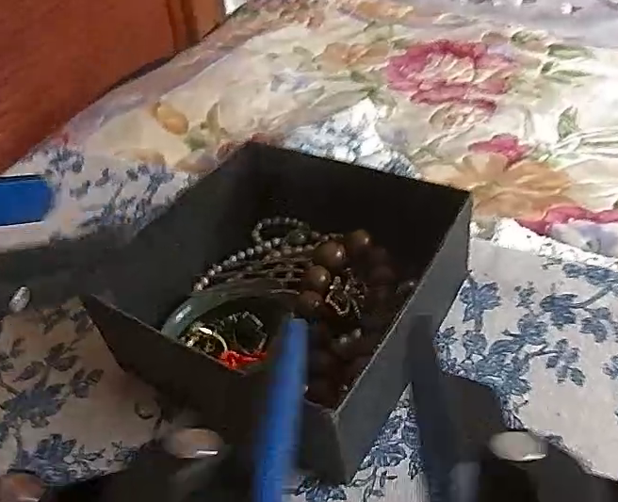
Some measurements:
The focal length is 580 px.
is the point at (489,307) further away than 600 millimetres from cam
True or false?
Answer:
false
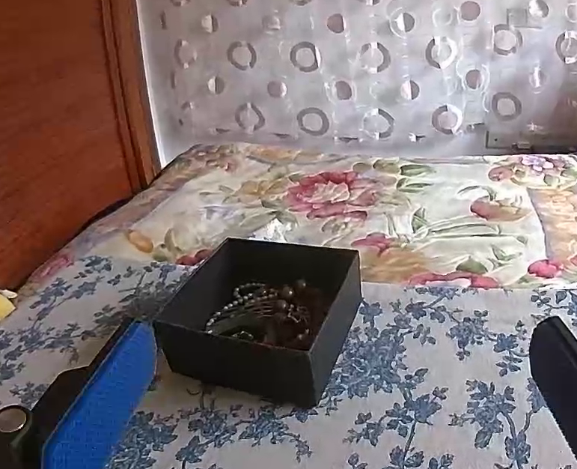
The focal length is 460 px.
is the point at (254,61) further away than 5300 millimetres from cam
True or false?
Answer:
false
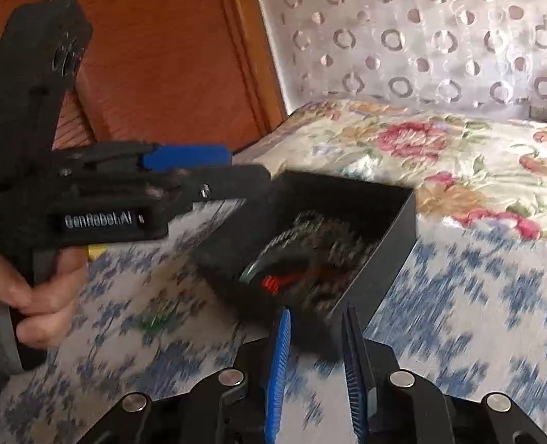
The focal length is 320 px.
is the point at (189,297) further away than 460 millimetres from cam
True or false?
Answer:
false
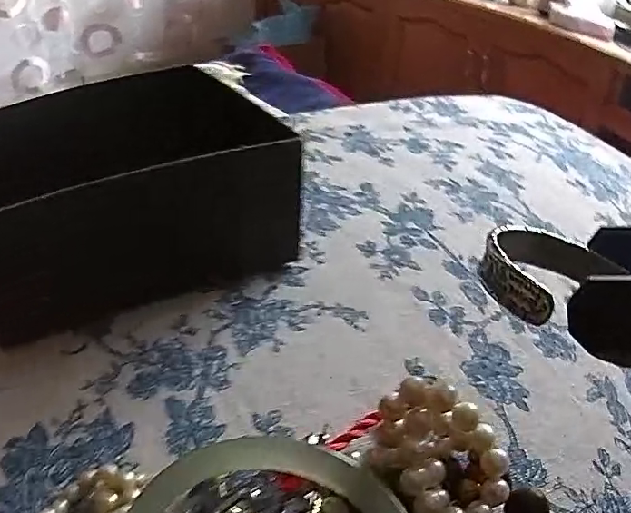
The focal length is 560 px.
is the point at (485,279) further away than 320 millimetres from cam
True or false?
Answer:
false
